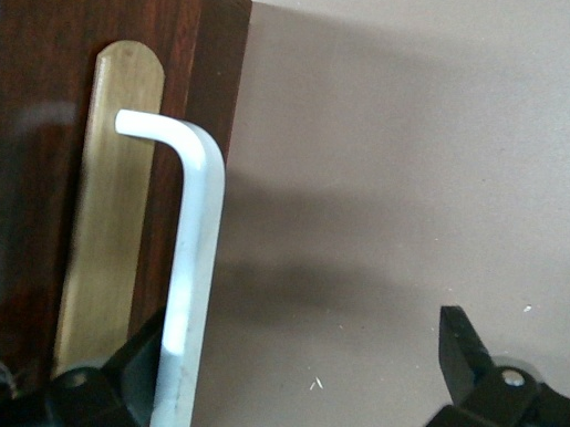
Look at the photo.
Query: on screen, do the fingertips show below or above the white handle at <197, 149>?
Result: In the frame, the fingertips are below the white handle at <197, 149>.
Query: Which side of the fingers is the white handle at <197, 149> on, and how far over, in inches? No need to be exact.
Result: Approximately 1in to the left.
